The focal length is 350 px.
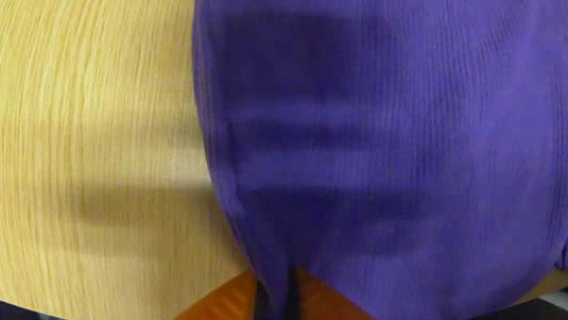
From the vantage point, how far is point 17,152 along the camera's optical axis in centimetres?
13.4

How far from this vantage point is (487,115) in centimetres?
15.7

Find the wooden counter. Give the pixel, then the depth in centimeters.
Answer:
(19, 71), 13.3 centimeters

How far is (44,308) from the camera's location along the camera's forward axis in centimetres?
13.7

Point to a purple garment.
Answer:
(433,71)

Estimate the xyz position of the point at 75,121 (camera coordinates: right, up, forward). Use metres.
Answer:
(-0.099, 0.020, 0.139)

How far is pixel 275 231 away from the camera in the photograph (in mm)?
148

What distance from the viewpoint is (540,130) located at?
0.161 metres

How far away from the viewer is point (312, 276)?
0.465 ft

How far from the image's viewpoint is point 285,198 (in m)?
0.148

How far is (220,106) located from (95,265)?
0.108 m

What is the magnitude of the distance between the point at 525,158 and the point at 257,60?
160 millimetres

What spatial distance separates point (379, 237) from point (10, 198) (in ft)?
0.619

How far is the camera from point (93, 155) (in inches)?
5.53

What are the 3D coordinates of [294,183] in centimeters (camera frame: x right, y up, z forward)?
(0.5, -1.2, 14.8)

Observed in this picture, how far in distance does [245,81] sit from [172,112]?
36 mm
